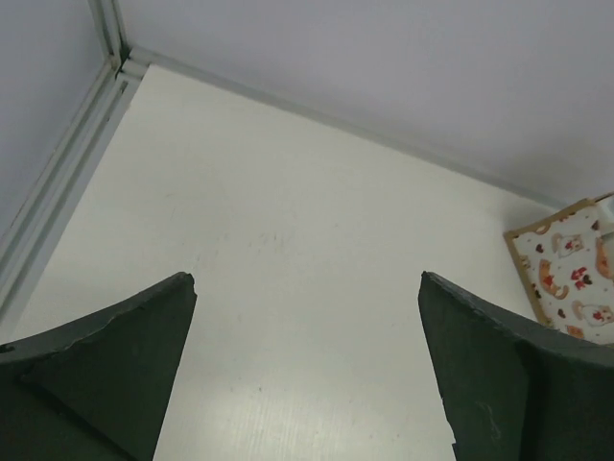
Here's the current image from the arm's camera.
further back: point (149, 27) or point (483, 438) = point (149, 27)
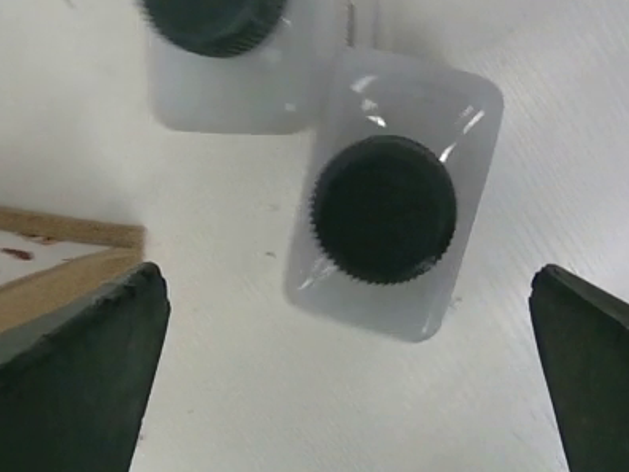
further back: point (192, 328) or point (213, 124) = point (192, 328)
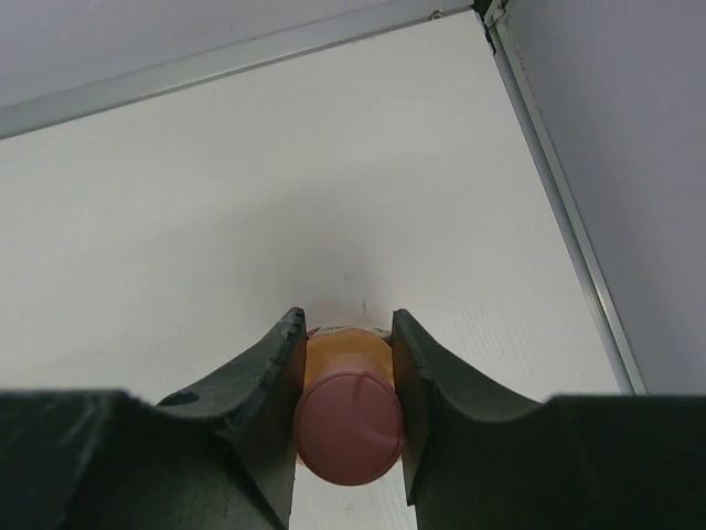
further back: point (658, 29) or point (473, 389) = point (658, 29)
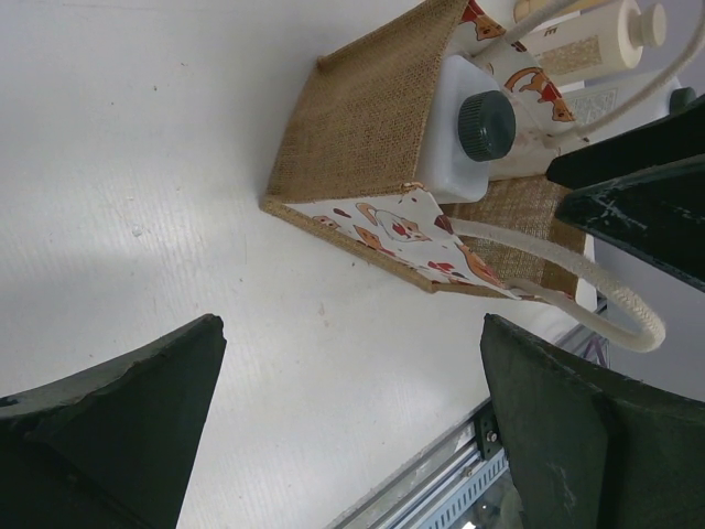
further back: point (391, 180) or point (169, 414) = point (391, 180)
